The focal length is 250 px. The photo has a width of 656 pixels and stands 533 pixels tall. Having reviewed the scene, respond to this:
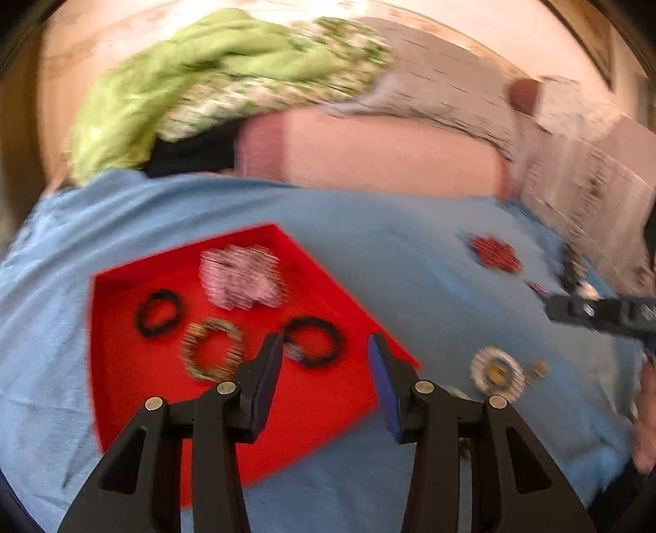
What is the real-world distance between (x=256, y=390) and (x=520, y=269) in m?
0.448

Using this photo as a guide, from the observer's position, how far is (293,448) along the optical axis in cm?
14.4

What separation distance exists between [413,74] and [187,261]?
637 mm

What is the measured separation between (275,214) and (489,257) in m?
0.354

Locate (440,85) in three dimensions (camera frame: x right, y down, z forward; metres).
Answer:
(0.299, -0.496, 0.471)

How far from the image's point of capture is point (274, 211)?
400 millimetres

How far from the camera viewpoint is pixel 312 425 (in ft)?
0.525

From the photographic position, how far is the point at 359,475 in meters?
0.132

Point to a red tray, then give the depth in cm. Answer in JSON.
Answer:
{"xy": [123, 381], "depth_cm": 14.6}

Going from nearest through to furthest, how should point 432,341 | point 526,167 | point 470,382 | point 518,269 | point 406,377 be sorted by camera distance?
point 406,377, point 470,382, point 432,341, point 518,269, point 526,167

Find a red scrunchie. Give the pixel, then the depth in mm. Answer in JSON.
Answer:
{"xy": [494, 253], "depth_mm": 344}

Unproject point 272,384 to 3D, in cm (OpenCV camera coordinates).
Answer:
(-2.1, 4.3, 9.1)

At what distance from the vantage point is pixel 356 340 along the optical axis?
225 millimetres

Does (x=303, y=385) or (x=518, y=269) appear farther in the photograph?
(x=518, y=269)

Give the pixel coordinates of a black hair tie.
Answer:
(158, 314)

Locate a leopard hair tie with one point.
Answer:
(212, 356)

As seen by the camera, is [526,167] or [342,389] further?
[526,167]

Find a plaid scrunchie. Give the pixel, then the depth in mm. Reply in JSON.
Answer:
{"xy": [240, 277], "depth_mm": 226}

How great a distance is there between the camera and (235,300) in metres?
0.224

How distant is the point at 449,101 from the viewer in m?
0.484

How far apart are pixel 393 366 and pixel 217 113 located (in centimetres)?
55.0

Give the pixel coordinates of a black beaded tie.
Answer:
[314,341]

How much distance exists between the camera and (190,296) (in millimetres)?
233
